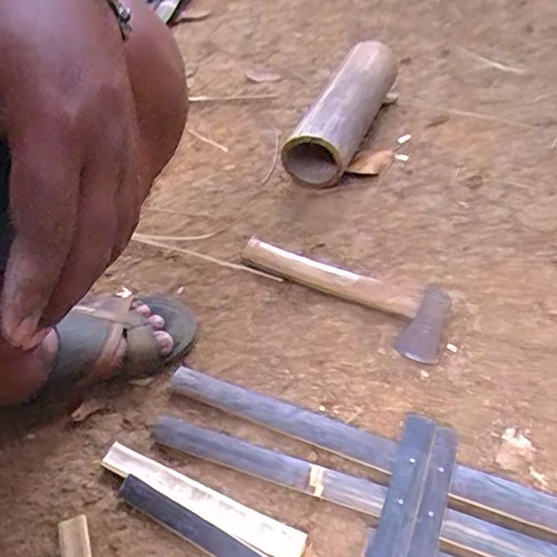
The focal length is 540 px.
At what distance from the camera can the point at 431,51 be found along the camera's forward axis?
110.2cm

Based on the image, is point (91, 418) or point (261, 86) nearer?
point (91, 418)

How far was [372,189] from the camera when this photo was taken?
2.651 ft

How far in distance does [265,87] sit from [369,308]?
55.9cm

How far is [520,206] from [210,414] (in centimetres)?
52.1

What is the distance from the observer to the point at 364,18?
1.155m

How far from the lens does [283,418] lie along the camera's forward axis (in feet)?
1.847

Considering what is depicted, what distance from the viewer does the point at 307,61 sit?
110.6cm

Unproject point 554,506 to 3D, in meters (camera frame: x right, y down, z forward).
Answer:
(0.247, 0.204, 0.481)

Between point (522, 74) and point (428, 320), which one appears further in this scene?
point (522, 74)

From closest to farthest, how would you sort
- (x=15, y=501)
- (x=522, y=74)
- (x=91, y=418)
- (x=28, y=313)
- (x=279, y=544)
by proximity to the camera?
(x=28, y=313) → (x=279, y=544) → (x=15, y=501) → (x=91, y=418) → (x=522, y=74)

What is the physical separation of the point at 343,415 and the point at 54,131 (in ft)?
1.459

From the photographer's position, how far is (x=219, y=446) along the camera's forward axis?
54.8cm

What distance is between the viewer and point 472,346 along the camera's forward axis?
613mm

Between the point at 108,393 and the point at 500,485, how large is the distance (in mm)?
418

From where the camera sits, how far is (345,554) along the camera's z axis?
1.563 ft

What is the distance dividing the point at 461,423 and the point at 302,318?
0.217 meters

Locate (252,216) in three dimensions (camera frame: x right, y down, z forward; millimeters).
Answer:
(-38, -92, 792)

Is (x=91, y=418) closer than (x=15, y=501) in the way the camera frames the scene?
No

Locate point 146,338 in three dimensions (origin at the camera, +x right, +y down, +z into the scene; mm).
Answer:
(-151, 69, 613)

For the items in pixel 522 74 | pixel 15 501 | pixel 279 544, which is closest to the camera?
pixel 279 544

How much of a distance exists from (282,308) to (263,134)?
38.5 centimetres

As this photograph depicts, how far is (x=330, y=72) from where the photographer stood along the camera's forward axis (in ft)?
3.393
